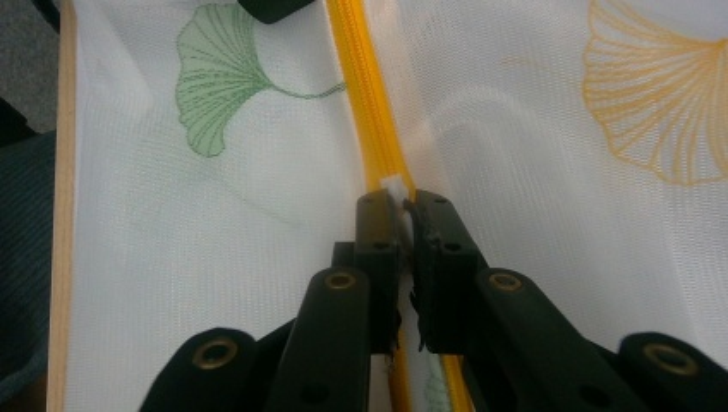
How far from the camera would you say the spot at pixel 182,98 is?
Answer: roughly 12.5 cm
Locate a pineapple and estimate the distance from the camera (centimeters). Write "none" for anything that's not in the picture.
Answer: none
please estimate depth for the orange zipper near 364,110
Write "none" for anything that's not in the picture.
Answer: roughly 10.8 cm
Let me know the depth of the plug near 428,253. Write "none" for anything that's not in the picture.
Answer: none
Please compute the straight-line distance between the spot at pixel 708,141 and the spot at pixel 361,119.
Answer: roughly 11.8 cm
